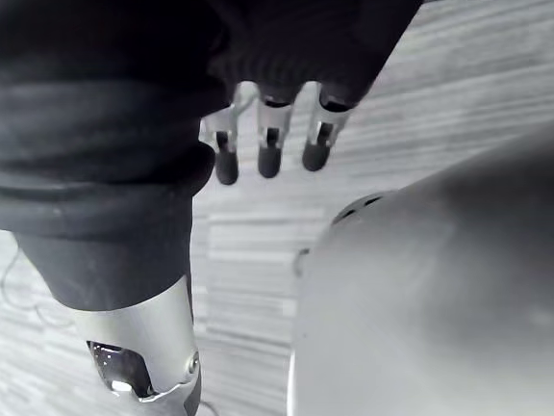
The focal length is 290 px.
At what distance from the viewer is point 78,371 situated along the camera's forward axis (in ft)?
3.542

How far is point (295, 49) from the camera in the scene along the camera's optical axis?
0.074 m

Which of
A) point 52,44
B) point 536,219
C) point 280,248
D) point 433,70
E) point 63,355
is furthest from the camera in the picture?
point 63,355

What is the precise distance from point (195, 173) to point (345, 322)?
4.97 inches

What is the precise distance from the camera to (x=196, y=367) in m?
0.097

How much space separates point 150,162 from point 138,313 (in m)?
0.042

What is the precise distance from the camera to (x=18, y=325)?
1355 millimetres

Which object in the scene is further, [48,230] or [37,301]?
[37,301]

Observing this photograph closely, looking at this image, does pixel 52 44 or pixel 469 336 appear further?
pixel 469 336

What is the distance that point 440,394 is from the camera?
11.6cm

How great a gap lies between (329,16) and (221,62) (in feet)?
0.080

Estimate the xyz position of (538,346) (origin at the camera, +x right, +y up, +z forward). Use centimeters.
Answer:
(10.0, -5.3, 10.7)

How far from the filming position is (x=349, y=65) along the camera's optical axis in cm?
8.9

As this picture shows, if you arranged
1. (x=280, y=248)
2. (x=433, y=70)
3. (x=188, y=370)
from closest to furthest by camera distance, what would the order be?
1. (x=188, y=370)
2. (x=433, y=70)
3. (x=280, y=248)

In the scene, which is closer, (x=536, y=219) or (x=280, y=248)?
(x=536, y=219)

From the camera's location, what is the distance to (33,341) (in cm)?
127.3

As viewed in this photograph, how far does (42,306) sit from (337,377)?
158.0cm

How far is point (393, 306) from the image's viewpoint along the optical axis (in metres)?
0.144

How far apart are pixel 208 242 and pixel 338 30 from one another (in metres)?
0.800

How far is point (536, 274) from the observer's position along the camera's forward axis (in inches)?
4.73

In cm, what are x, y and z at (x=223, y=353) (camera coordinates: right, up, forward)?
(-14.6, -39.8, 76.6)

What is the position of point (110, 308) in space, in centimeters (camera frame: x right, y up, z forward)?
(-4.1, -2.5, 6.9)

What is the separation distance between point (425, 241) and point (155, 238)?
0.472 ft
